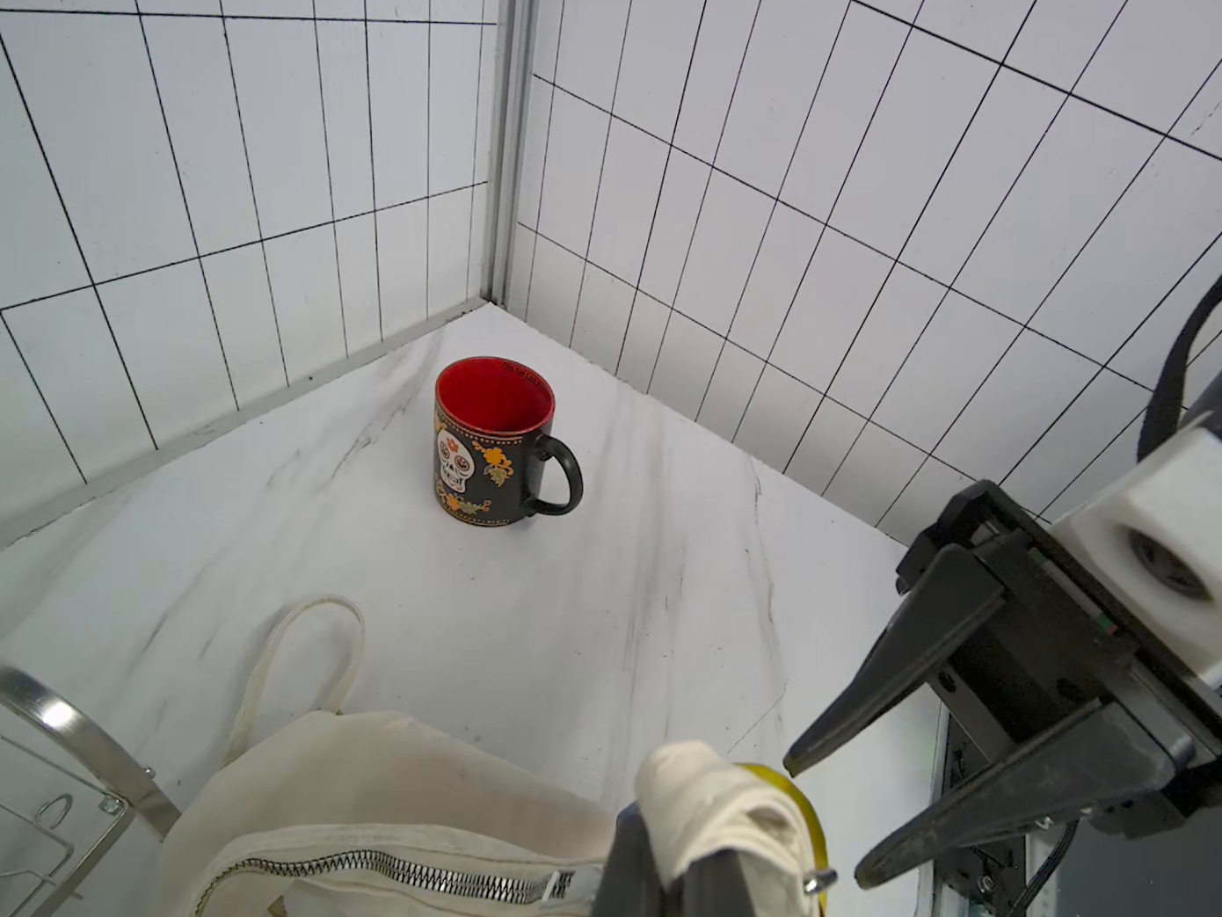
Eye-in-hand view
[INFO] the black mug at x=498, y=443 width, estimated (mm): 102
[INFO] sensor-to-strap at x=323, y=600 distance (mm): 458
